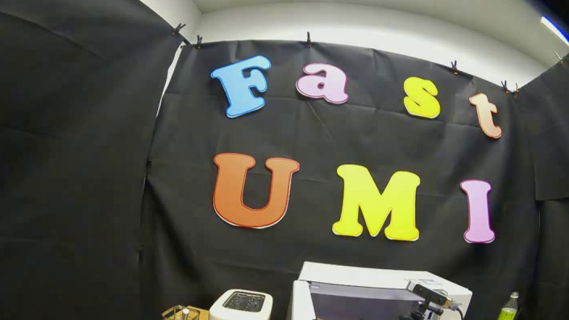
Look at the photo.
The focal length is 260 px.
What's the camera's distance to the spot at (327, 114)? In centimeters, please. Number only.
101.8
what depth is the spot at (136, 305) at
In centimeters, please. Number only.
66.5
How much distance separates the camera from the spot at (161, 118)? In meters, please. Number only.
0.927
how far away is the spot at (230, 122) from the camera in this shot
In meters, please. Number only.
0.998
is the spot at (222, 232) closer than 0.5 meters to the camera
No
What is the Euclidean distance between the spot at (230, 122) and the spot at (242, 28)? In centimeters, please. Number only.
72.7
